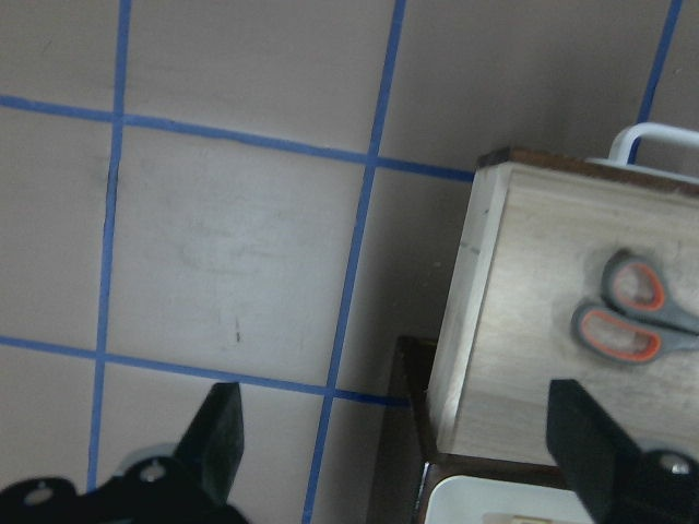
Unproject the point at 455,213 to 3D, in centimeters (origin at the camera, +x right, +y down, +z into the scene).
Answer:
(9.4, -4.5, 49.1)

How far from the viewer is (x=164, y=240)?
0.497 m

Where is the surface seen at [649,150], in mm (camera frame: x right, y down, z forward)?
(273, -103, 478)

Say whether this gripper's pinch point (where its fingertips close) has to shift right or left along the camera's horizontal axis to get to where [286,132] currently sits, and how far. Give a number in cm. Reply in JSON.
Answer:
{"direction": "left", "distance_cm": 7.8}

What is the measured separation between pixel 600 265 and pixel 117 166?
0.430 metres

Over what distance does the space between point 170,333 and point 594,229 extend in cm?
40.2

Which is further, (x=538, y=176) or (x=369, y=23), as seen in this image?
(x=369, y=23)

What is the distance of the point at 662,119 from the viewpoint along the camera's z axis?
1.548 feet

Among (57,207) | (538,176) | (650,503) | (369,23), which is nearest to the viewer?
(650,503)

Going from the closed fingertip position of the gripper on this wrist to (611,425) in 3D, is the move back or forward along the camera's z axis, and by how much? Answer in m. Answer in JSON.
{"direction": "back", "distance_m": 0.044}

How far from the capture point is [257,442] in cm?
54.3

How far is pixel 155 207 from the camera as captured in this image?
0.490m

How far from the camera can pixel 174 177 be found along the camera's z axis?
1.588 feet

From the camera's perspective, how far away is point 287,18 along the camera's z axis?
45.3 cm

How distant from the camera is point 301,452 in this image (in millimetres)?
545

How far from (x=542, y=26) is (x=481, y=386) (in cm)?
32.0

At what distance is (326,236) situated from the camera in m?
0.496

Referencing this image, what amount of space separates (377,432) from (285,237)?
228 millimetres

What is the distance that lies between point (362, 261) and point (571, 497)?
0.895ft

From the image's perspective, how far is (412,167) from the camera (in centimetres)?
48.1

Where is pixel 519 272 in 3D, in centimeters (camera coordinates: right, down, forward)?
(11.9, 0.9, 37.9)

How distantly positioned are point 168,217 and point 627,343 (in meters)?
0.414

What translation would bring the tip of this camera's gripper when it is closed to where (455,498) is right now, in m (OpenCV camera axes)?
(0.044, 0.098, 0.133)

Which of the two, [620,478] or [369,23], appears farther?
[369,23]

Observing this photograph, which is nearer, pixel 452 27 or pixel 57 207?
pixel 452 27

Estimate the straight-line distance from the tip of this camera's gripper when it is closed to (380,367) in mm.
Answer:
372

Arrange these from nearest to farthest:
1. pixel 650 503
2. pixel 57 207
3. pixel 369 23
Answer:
pixel 650 503, pixel 369 23, pixel 57 207
